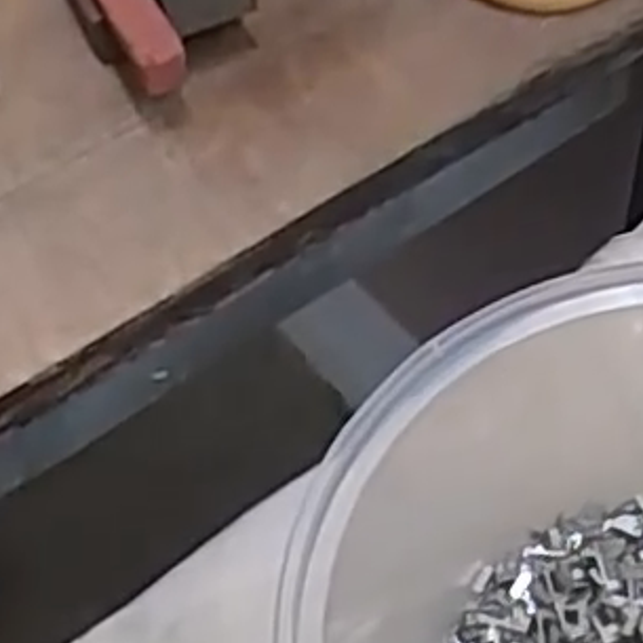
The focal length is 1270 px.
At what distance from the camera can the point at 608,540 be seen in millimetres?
262

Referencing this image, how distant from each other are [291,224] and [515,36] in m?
0.084

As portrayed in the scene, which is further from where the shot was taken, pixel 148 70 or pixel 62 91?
pixel 62 91

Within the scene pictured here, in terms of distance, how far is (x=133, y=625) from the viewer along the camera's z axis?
290 millimetres

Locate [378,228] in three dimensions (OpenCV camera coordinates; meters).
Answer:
(0.016, -0.026, 0.361)

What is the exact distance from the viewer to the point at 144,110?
0.330 meters

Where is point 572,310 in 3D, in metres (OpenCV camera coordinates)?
(0.047, -0.002, 0.237)

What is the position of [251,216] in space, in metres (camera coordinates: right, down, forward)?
(-0.016, -0.025, 0.305)

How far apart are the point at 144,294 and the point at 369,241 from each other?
9.0cm

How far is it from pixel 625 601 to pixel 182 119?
167mm

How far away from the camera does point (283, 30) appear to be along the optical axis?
348 mm

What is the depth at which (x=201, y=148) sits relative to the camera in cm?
32.4

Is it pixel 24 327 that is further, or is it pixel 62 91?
pixel 62 91

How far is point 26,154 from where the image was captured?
1.078 feet

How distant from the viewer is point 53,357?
0.960 ft

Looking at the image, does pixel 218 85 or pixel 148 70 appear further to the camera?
pixel 218 85

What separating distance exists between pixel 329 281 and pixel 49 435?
0.302ft

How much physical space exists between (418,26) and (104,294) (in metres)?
0.115

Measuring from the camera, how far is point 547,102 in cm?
33.6

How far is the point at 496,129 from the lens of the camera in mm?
332
